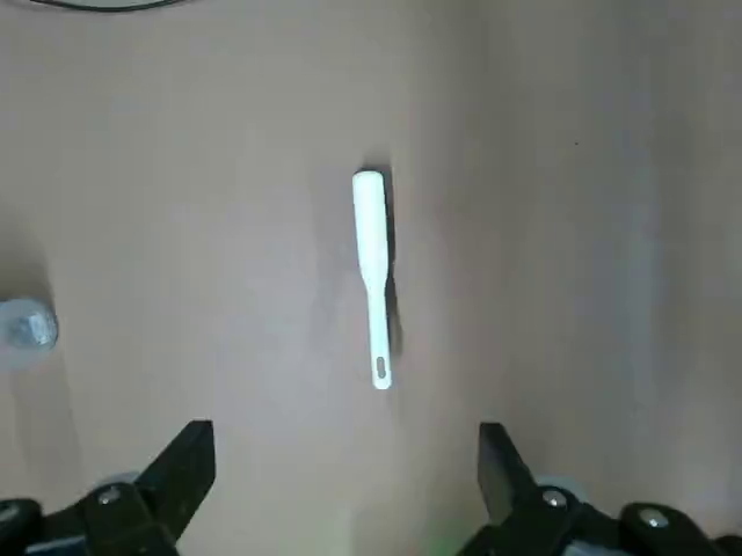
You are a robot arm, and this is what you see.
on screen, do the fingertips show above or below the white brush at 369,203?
Below
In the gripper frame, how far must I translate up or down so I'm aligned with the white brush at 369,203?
10.0 centimetres up
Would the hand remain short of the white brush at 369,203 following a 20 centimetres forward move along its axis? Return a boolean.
True
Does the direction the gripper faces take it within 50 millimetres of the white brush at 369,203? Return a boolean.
False
